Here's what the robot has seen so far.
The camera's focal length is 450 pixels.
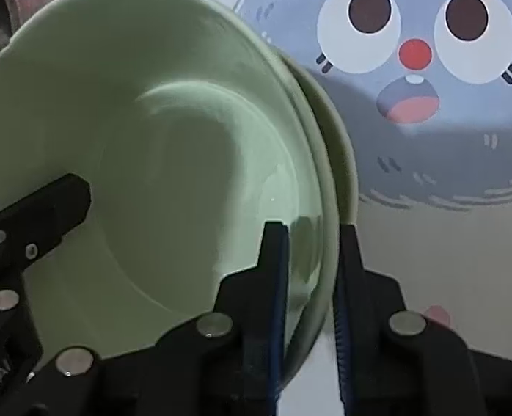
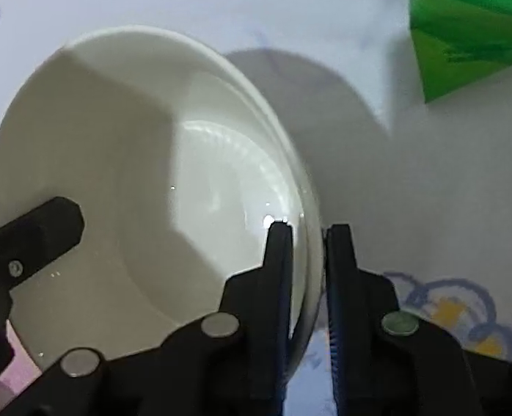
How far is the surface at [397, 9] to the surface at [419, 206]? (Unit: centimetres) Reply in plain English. 7.5cm or so.
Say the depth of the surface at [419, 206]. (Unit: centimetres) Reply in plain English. 15.6cm, roughly.
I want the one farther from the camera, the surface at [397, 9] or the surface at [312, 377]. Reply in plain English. The surface at [312, 377] is further away.
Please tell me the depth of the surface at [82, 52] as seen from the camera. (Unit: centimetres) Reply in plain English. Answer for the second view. Approximately 12.0cm.
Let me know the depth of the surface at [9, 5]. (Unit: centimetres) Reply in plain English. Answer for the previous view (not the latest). 19.9cm or so.
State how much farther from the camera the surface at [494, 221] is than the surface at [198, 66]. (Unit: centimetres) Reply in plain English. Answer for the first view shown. Close to 4.0cm.
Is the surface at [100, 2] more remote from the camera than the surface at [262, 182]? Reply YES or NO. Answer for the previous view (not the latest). NO
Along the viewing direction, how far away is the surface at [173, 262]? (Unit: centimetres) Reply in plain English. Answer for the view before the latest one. About 16.6cm from the camera.
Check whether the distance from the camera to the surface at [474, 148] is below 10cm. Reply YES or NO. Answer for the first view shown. NO
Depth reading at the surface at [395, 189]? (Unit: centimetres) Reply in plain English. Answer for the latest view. 15.8cm, roughly.
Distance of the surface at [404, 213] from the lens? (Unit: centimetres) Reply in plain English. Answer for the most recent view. That's 15.8cm.
